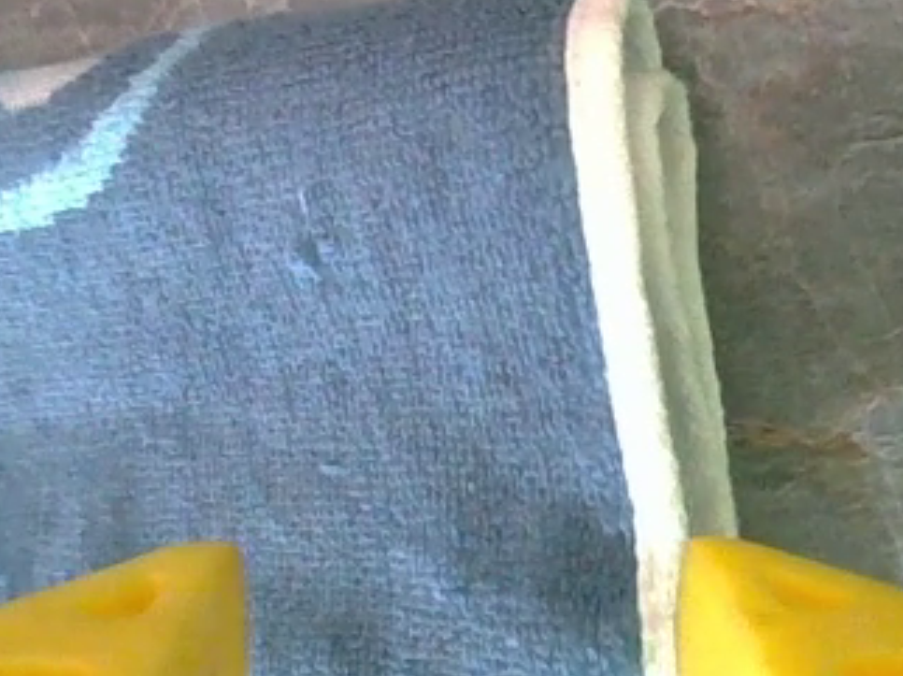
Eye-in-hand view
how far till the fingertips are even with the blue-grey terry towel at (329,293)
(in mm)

The forward distance from the fingertips along the tool axis to the blue-grey terry towel at (329,293) is 41 mm.

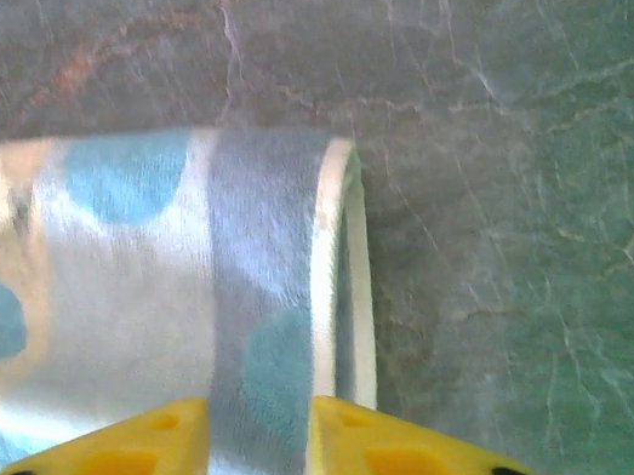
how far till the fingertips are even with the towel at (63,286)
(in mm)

The forward distance from the fingertips along the tool axis to the towel at (63,286) is 59 mm.

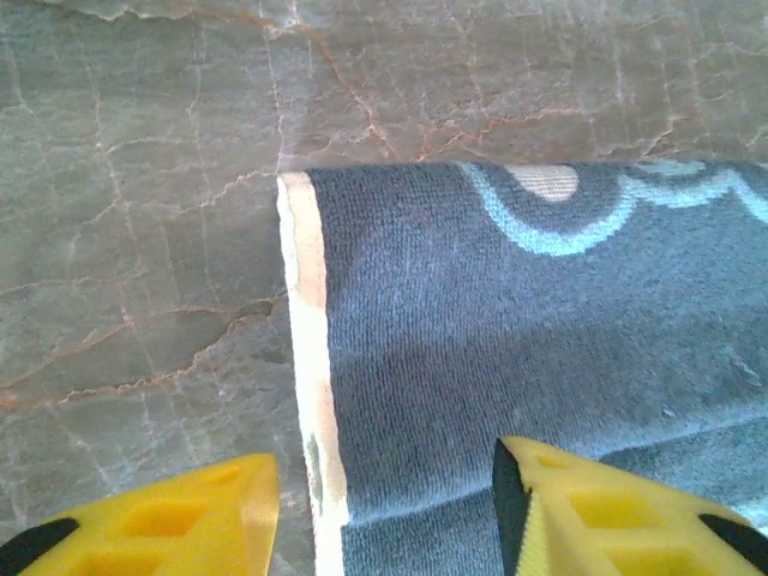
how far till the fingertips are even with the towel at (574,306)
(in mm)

The forward distance from the fingertips along the tool axis to the towel at (574,306) is 60 mm.

